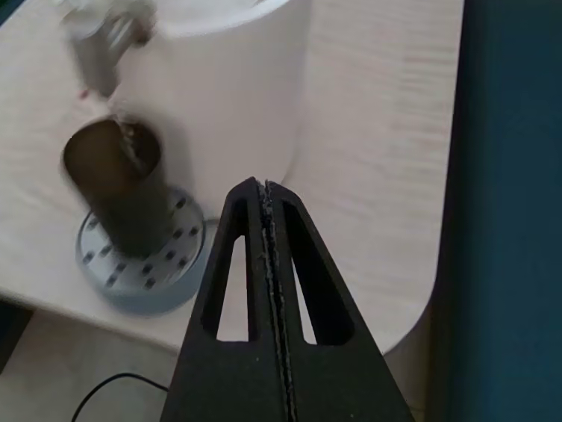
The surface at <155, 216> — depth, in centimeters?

That's 38.6 cm.

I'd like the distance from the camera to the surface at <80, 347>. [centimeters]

Its depth is about 114.9 cm.

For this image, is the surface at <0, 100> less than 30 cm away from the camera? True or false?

false

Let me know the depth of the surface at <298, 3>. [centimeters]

About 34.2 cm.

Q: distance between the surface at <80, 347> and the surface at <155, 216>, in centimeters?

About 92.6 cm apart.

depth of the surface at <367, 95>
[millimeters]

620 mm, roughly.

